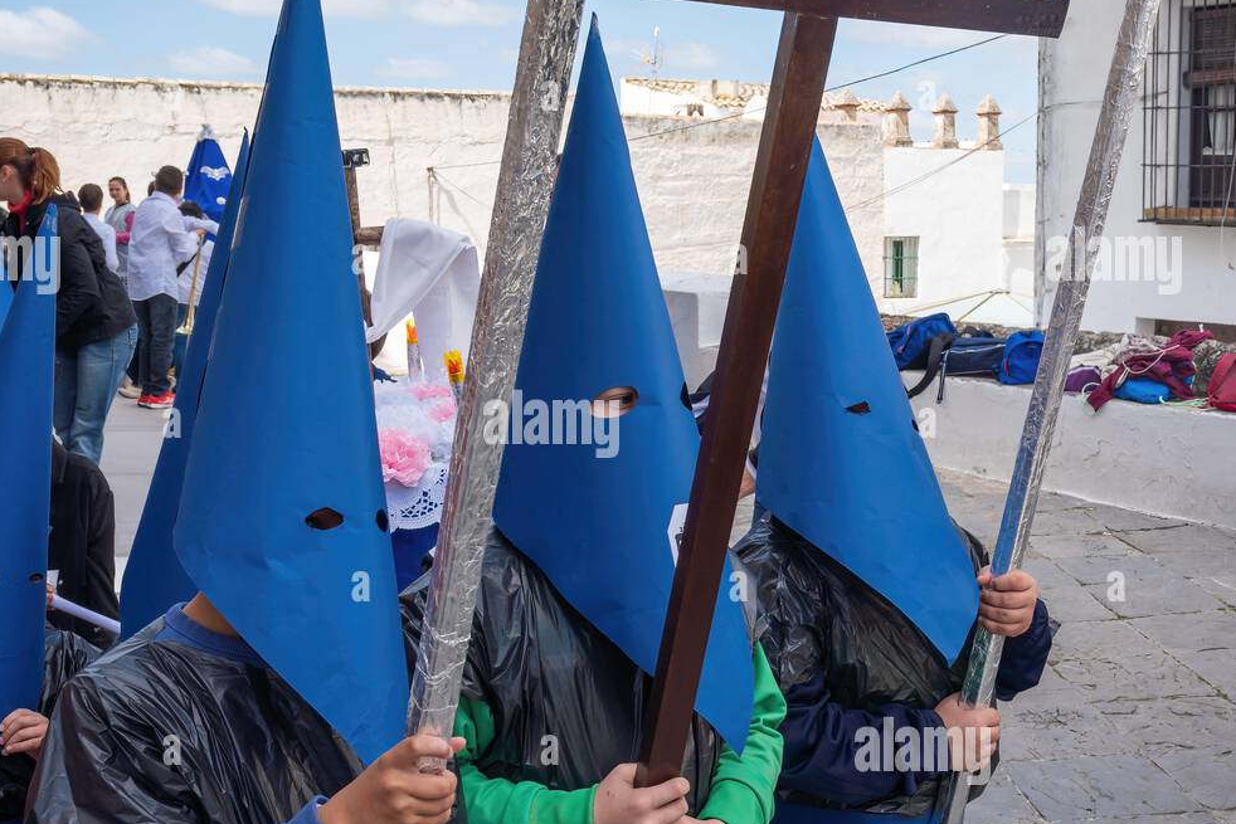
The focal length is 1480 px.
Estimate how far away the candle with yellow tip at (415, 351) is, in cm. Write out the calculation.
Edges: (413, 317), (415, 377)
True size ≈ 17.7 cm
Size in pixels = √((415 - 413)² + (377 - 317)²) = 60 px
Depth = focal length · true size / size in pixels = 1480 · 17.7 / 60 = 436.6 cm
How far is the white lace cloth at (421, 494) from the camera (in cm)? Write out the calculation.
Edges: (432, 463), (431, 526)
True size ≈ 15.5 cm
Size in pixels = √((432 - 431)² + (526 - 463)²) = 63 px
Depth = focal length · true size / size in pixels = 1480 · 15.5 / 63 = 364.1 cm
